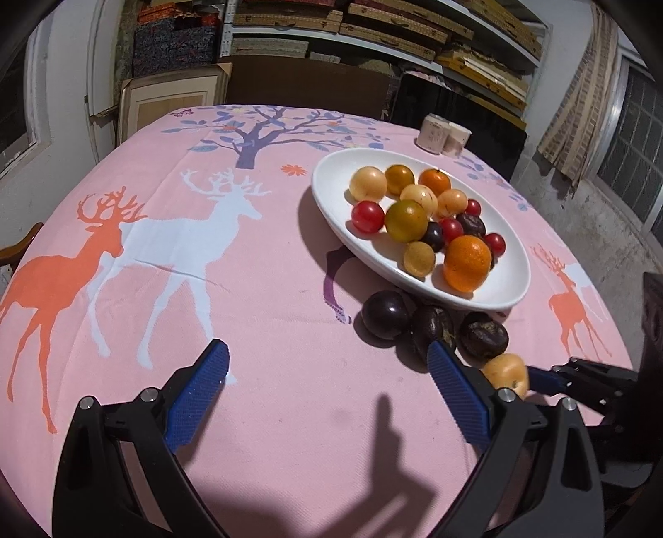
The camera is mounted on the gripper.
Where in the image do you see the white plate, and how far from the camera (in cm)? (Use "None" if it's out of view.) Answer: (513, 286), 20.2 centimetres
